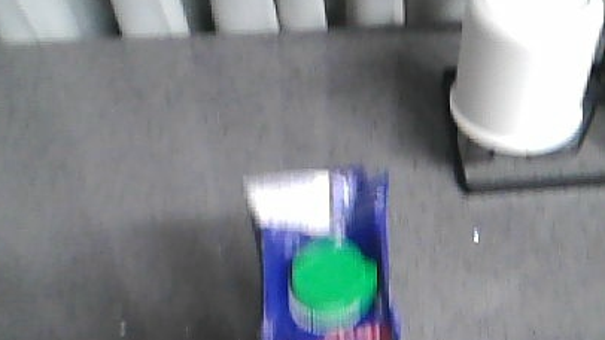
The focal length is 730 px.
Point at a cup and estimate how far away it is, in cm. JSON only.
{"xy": [534, 20], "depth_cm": 45.6}
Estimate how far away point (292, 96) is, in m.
0.639
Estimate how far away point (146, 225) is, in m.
0.553
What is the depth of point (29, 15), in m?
0.627
